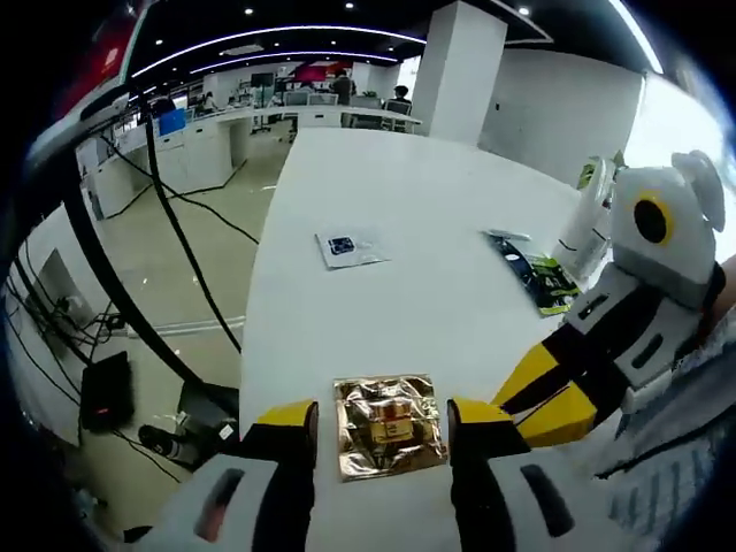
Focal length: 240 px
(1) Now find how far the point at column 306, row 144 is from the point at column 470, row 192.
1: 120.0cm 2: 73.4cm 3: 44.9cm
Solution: 3
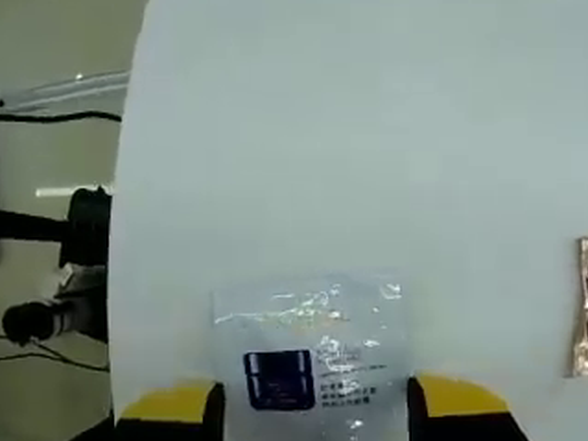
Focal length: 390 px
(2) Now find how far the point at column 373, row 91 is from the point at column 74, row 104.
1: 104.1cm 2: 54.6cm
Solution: 1
